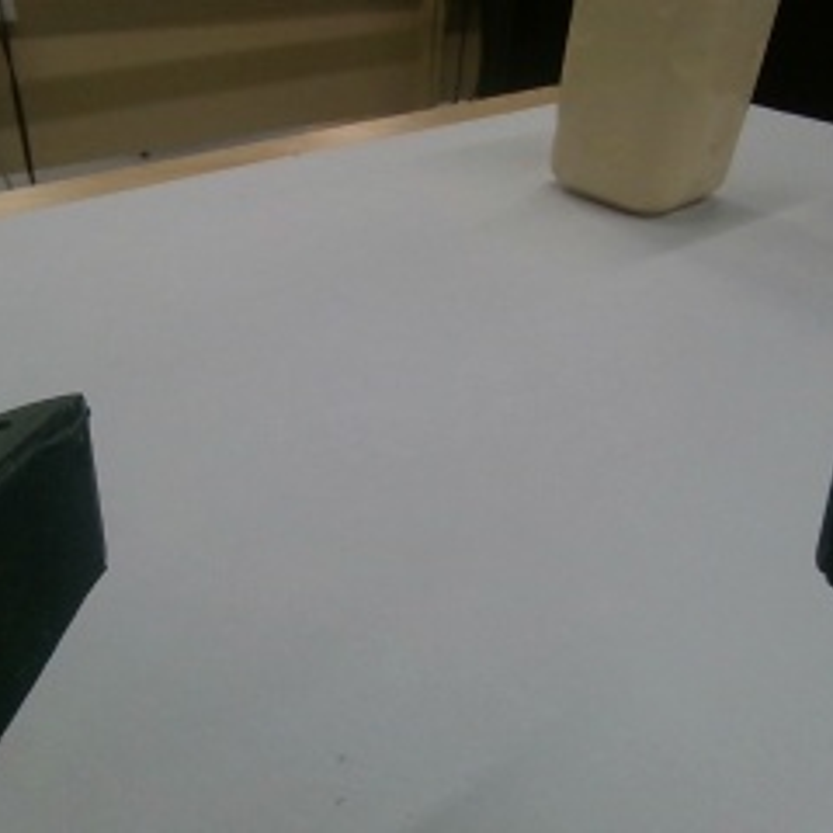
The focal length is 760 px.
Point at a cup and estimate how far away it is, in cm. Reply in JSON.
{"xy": [657, 95], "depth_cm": 37.7}
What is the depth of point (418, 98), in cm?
195.4
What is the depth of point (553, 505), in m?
0.23
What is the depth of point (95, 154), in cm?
154.8
